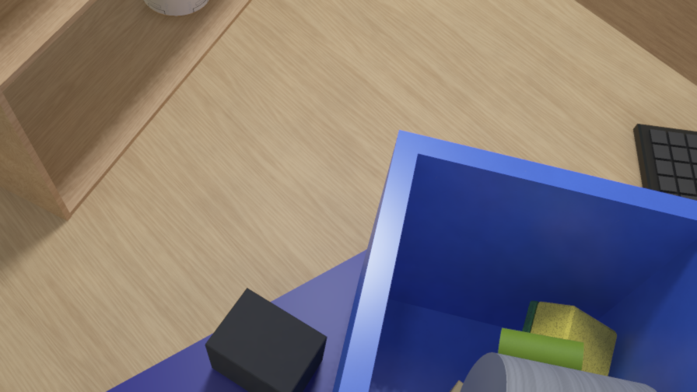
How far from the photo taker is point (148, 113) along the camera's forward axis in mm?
636

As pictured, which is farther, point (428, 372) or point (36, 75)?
point (36, 75)

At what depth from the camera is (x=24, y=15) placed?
46.1 centimetres

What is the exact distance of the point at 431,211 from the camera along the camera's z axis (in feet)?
1.41

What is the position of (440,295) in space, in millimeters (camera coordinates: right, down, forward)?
(75, 81, 534)

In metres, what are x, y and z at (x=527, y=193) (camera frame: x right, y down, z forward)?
(0.106, -0.002, 0.388)

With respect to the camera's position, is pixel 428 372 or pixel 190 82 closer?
pixel 428 372

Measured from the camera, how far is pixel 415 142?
1.255ft

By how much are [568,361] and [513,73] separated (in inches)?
15.27

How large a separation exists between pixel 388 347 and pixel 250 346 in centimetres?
12.6

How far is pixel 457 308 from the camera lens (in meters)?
0.55

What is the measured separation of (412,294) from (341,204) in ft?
0.38

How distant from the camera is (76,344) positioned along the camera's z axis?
524mm

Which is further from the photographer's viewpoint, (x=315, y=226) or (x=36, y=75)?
(x=36, y=75)

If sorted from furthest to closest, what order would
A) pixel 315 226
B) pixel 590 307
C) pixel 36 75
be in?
1. pixel 36 75
2. pixel 315 226
3. pixel 590 307

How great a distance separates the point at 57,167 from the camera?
59.7 cm

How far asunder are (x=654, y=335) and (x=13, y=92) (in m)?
0.59

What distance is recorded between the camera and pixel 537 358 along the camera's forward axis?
41.6 centimetres

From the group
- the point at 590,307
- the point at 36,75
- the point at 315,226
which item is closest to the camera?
the point at 590,307

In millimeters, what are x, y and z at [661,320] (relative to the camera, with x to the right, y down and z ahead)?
(194, 77, 407)

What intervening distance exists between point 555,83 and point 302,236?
1.090 ft

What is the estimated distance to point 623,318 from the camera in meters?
0.46
